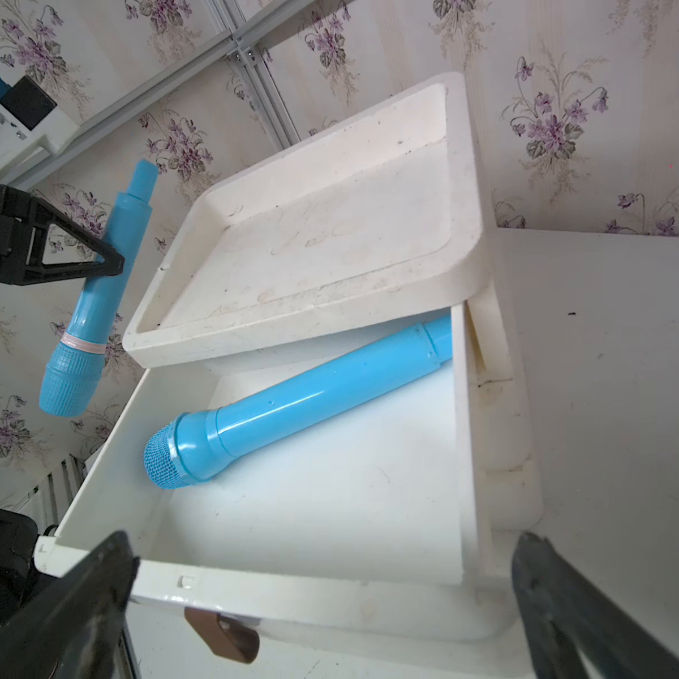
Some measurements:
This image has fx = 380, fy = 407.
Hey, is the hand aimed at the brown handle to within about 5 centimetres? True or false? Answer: False.
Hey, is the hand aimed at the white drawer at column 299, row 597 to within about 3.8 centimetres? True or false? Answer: False.
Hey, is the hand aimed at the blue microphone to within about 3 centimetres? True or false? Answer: False.
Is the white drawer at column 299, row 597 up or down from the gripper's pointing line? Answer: Move down.
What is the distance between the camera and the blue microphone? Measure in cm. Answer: The camera is 25.3 centimetres from the blue microphone.
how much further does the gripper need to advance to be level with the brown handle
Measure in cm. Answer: 3.2 centimetres or so.
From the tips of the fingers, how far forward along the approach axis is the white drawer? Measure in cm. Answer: Roughly 2.2 centimetres ahead of the tips.
